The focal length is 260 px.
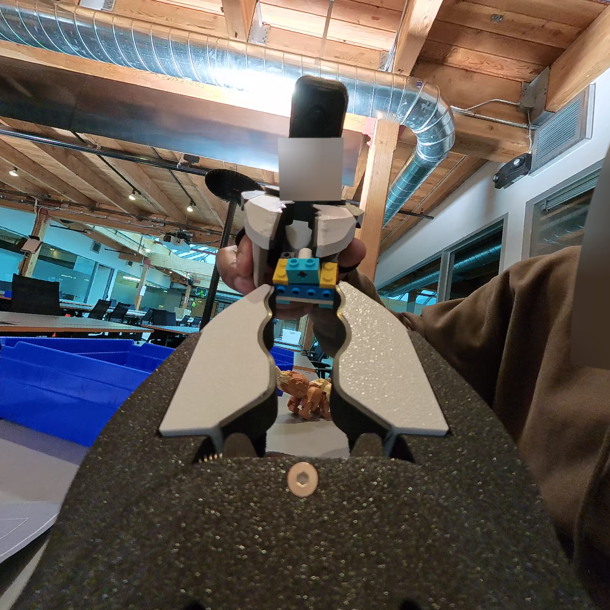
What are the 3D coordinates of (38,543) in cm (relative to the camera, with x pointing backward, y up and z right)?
(-18.0, -16.8, -18.8)

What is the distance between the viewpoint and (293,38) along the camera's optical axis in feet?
6.87

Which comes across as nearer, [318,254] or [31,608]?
[31,608]

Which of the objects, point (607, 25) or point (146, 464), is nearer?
point (146, 464)

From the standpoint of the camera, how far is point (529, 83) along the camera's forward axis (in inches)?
82.52

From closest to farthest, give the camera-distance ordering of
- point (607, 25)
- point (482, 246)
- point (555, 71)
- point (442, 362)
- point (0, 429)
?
point (442, 362) < point (0, 429) < point (607, 25) < point (555, 71) < point (482, 246)

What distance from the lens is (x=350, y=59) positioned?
2.11 m

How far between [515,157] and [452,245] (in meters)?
0.98

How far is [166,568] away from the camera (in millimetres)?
39

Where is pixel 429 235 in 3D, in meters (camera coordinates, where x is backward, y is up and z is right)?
(-3.616, 0.985, 1.753)

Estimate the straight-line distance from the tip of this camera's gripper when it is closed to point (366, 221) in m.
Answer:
1.99

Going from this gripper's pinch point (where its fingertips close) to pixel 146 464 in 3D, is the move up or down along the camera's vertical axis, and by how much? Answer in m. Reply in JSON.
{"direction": "down", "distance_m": 0.044}

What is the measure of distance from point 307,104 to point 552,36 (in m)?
2.93

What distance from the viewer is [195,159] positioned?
11.984 feet

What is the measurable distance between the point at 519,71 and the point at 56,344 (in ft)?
10.74

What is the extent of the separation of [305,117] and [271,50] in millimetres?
2094

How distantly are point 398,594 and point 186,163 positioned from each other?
4.60 m

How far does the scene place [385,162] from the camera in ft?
6.62

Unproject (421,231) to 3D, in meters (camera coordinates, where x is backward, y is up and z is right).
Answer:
(-3.837, 1.103, 1.750)

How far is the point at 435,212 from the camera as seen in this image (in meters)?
3.55

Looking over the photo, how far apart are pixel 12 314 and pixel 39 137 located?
3.03 metres

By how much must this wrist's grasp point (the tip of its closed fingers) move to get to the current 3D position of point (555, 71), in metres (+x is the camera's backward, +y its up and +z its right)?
(-1.790, 1.756, 1.891)

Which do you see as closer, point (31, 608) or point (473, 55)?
point (31, 608)

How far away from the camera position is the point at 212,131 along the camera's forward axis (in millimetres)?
2312

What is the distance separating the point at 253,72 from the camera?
66.30 inches

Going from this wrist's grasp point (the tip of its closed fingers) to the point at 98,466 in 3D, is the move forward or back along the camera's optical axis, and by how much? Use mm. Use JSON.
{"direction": "back", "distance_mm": 89}

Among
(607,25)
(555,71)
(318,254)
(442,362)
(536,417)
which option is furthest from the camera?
(555,71)
